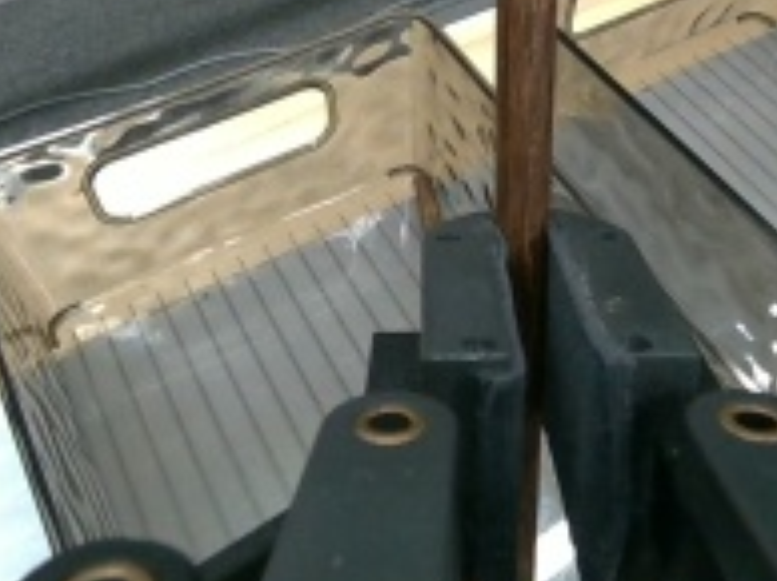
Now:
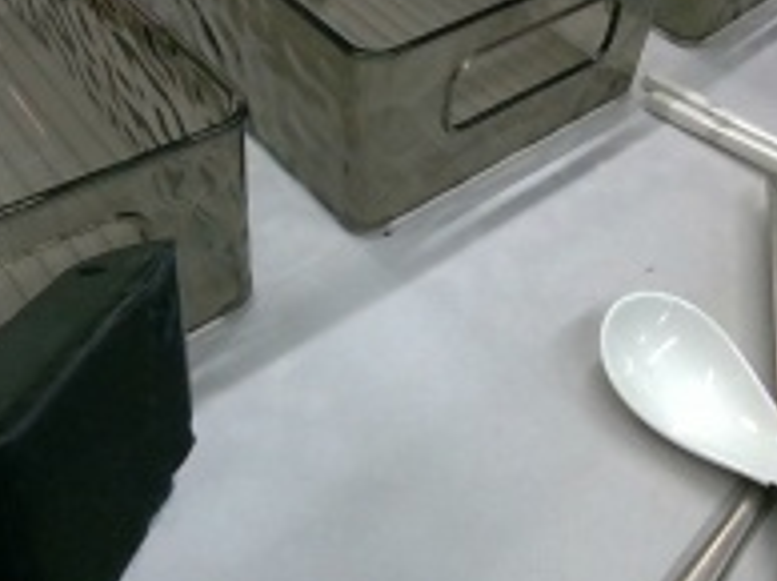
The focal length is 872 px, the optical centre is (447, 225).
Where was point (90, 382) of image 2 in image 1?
on the gripper
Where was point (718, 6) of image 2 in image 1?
out of view
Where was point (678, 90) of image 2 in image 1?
out of view
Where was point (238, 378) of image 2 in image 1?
out of view
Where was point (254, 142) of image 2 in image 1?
out of view
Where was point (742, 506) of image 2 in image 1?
out of view
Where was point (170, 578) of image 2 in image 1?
out of view
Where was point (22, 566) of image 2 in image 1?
on the gripper
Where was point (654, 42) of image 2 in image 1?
out of view
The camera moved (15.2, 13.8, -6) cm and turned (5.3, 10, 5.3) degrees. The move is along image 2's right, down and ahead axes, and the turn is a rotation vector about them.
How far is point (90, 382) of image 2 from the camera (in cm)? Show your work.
In image 1: it moves with the camera, so can't triangulate
Depth by eye ≈ 7.3 cm
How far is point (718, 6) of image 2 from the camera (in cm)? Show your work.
In image 1: out of view, so can't triangulate
Depth by eye ≈ 39.0 cm
